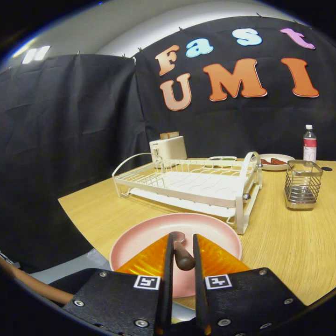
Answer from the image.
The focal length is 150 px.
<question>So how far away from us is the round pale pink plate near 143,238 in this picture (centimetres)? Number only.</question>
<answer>25.0</answer>
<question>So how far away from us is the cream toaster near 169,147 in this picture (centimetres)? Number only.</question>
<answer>70.9</answer>
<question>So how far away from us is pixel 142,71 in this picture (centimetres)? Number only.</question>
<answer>102.4</answer>
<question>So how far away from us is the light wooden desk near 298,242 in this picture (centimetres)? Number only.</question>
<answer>14.7</answer>
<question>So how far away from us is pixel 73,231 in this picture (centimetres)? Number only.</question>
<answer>90.3</answer>
